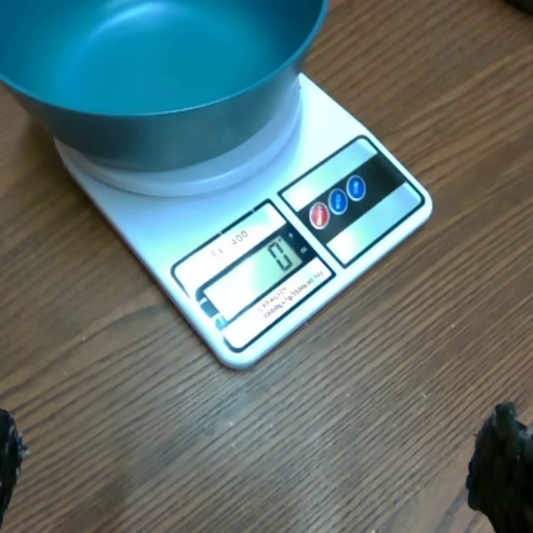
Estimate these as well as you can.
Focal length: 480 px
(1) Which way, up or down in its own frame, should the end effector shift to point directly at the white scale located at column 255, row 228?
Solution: down
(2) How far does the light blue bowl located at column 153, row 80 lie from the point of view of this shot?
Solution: 272 millimetres
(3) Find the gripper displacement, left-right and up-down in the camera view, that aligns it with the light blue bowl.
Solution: left: 58 millimetres, then up: 48 millimetres
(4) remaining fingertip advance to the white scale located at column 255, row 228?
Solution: 167 millimetres
